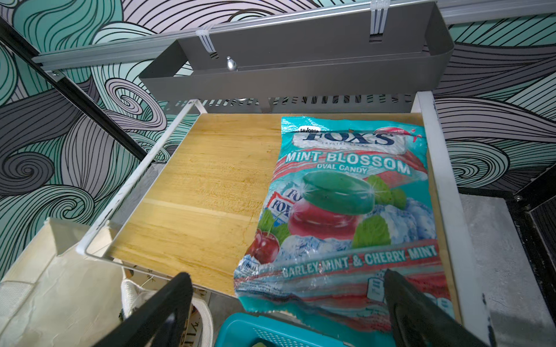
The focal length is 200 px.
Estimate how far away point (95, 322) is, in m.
0.34
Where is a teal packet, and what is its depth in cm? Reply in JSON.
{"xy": [346, 210], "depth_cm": 12.9}
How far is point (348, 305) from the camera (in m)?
0.11
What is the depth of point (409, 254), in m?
0.11
